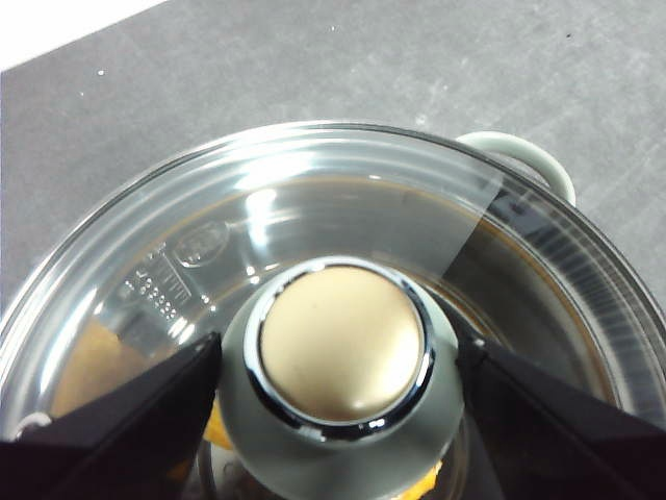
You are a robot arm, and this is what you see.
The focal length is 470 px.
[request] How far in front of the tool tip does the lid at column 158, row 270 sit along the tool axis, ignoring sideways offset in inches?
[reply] 3.0
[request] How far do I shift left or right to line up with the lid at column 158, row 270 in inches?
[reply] left: 3.1
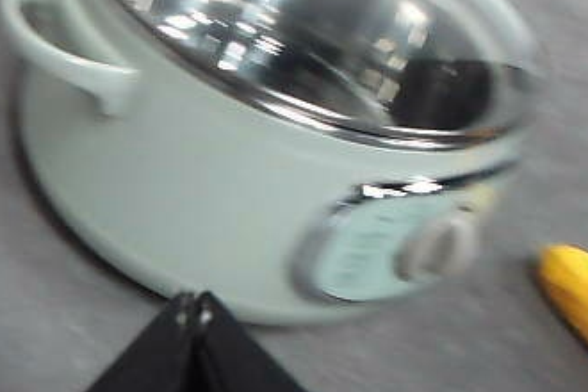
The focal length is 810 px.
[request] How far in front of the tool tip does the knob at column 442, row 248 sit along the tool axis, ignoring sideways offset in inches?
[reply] 7.8
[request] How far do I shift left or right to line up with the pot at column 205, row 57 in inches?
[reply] right: 0.2
